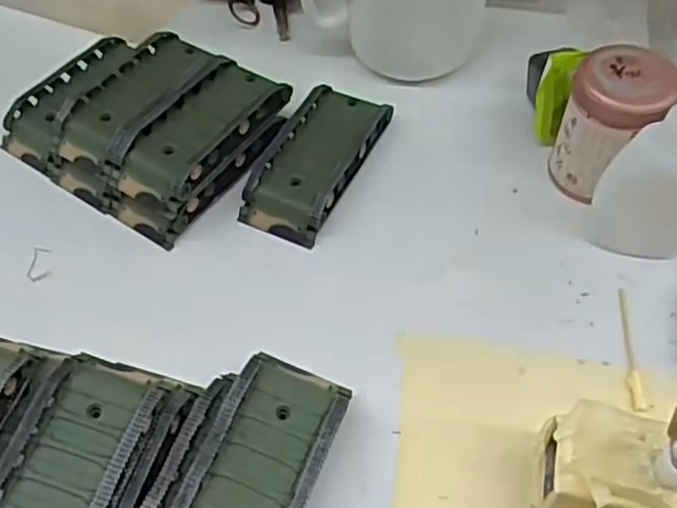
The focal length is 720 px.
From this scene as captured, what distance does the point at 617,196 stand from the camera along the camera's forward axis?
32.6 cm

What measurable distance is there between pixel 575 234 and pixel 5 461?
26.9 cm

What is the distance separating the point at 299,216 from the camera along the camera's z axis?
35.6 centimetres

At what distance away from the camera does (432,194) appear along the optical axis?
0.376 metres

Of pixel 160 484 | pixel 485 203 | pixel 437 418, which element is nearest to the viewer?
pixel 160 484

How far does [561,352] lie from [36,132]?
302 mm

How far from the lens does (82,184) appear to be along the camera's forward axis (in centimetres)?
37.6

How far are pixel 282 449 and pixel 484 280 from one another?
0.427 feet

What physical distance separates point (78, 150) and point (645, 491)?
0.300m

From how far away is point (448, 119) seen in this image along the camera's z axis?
397mm

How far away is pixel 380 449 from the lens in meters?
0.297

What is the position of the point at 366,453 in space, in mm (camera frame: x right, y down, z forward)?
(11, 81, 295)

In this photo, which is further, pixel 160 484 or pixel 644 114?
pixel 644 114

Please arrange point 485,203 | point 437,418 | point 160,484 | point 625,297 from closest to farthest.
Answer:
point 160,484
point 437,418
point 625,297
point 485,203

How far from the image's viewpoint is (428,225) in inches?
14.38

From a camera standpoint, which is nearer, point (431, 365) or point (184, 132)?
point (431, 365)

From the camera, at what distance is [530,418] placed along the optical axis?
0.301 meters

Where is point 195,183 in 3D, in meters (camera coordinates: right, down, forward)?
(-0.069, -0.034, 0.348)

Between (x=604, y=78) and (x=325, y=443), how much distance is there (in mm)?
202

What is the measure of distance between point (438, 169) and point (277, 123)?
0.089 metres

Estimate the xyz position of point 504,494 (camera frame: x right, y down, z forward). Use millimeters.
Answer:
(64, 93, 283)

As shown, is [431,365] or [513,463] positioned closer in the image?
[513,463]

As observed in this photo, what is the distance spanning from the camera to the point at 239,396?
27.9 cm
